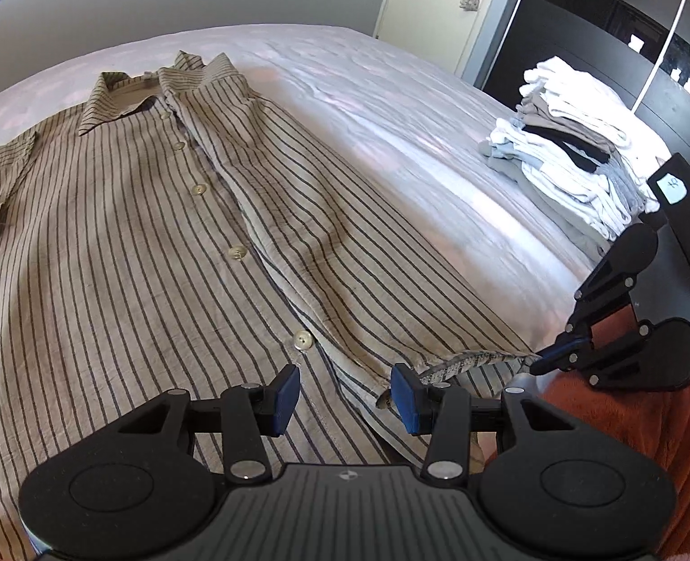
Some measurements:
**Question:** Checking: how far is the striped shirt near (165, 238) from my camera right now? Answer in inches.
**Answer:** About 10in.

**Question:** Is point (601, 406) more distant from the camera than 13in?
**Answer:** No.

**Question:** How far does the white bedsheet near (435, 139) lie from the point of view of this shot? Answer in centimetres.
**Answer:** It's 49cm away.

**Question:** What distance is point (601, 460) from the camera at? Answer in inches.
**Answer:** It's about 2in away.

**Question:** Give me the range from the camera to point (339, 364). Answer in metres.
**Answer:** Around 0.21m.

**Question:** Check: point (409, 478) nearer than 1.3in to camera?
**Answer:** No.

